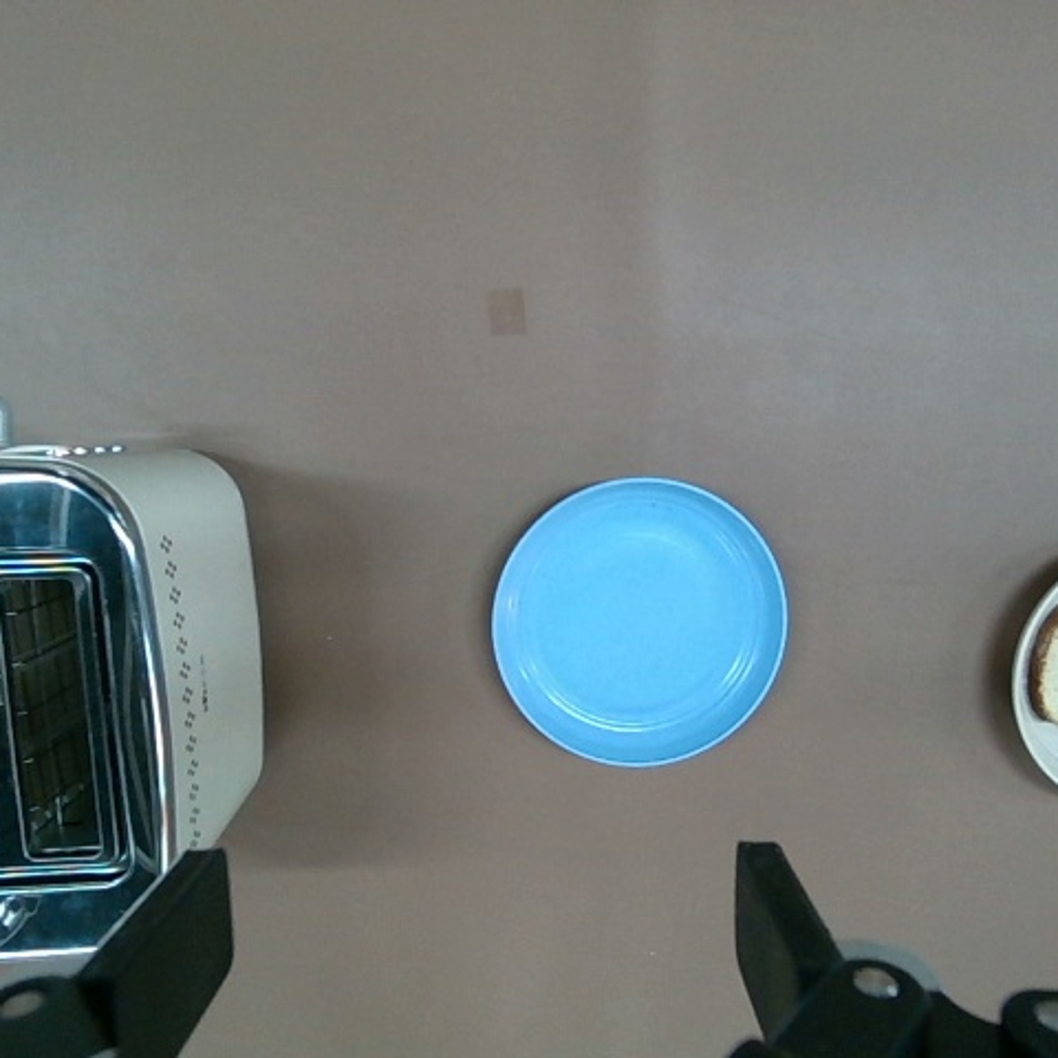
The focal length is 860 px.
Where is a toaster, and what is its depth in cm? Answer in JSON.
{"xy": [98, 560], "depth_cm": 39.4}
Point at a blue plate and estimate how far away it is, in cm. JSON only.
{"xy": [640, 618], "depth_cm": 58.8}
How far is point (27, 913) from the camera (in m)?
0.419
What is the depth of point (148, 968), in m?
0.119
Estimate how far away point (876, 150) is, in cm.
55.9
